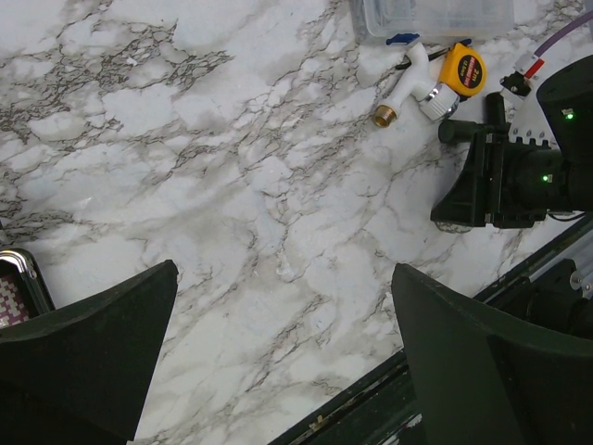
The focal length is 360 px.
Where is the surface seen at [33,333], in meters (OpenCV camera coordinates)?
(-0.058, 0.023, 0.078)

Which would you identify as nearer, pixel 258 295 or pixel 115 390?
pixel 115 390

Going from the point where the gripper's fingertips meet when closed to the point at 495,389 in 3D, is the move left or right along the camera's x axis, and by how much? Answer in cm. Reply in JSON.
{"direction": "right", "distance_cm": 4.7}

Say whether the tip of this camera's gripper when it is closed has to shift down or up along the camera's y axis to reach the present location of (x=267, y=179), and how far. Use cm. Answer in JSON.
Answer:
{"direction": "up", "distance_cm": 6.7}

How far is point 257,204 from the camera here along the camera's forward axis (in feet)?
1.206

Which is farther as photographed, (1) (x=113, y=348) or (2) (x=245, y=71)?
(2) (x=245, y=71)

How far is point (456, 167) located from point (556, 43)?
265 mm

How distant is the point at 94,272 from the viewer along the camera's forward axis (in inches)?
12.40

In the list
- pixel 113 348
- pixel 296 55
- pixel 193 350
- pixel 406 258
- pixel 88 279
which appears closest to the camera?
pixel 113 348

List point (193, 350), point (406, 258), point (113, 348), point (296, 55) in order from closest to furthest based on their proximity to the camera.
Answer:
point (113, 348), point (193, 350), point (296, 55), point (406, 258)

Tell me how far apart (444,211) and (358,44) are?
8.54 inches

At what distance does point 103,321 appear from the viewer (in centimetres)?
9.5

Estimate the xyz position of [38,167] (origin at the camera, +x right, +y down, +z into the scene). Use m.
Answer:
(-0.215, -0.049, 0.296)

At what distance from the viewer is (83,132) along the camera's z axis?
307 mm

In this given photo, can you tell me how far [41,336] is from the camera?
0.075m

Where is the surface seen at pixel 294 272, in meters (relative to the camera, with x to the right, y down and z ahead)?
(-0.005, 0.048, 0.386)

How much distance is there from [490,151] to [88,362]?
1.278 ft

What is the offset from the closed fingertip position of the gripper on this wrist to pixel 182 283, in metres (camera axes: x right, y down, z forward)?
(-0.104, 0.035, 0.195)

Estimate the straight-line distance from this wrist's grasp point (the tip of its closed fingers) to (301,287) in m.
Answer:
0.246

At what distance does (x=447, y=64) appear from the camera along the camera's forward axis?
43.4 centimetres

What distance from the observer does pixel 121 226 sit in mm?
322

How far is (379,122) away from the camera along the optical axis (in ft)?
1.327

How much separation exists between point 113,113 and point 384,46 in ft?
0.983

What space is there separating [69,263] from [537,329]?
1.108 ft

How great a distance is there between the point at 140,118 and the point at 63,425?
0.296m

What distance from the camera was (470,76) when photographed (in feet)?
1.439

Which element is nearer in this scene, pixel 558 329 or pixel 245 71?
pixel 245 71
